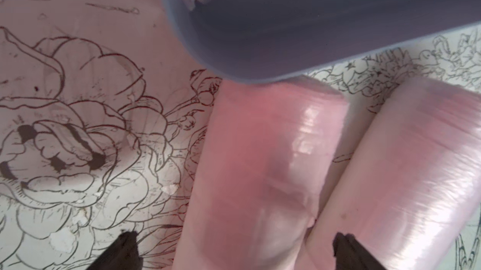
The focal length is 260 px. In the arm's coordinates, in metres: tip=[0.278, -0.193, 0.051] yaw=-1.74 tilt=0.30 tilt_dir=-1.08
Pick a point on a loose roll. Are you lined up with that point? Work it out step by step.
Loose roll: pixel (253, 179)
Going straight down, the gripper lands at: (239, 248)
Offset right in the picture ≈ 0.004 m
Offset up in the picture ≈ 0.029 m
Picture right, in the arm's axes = (cos(yaw), sin(yaw)) = (cos(-1.74), sin(-1.74)) = (-0.168, -0.986)
Picture up, in the arm's axes = (-sin(yaw), cos(yaw)) = (0.986, -0.168)
Move = offset right * picture right + offset up * picture up = 0.004 * (-0.168, -0.986) + 0.029 * (0.986, -0.168) = (0.028, -0.009) m
Target = tip + move = (0.278, -0.193) + (0.028, -0.009) = (0.306, -0.202) m
Length of the move = sqrt(0.028^2 + (-0.009)^2) = 0.029 m
Lined up (within 0.02 m)? 0.029 >= 0.02, so no
